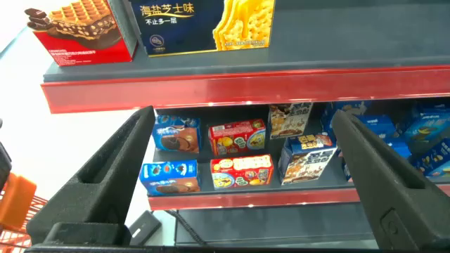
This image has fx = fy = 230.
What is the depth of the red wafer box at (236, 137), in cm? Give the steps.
Actual span: about 14.4 cm
Opposite edges: (210, 141), (265, 133)
Apparent span = sqrt((265 - 210)^2 + (141 - 133)^2) = 56 px
Depth = focal length * actual span / apparent span = 230 * 14.4 / 56 = 59.1 cm
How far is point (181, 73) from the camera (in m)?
0.276
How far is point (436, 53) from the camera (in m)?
0.278
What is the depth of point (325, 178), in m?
0.581
